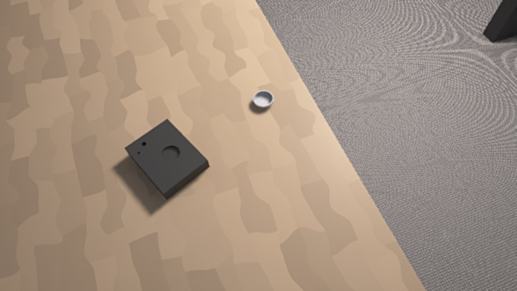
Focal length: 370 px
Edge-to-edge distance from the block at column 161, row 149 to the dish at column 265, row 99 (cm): 18.9
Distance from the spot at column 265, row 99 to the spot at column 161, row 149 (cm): 28.8
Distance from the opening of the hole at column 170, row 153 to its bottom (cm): 0.6
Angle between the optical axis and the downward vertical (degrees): 32
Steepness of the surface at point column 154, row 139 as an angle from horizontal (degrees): 0
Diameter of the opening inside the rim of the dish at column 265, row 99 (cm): 4.5
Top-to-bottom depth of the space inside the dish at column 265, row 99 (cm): 1.2
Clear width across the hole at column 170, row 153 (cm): 4.2
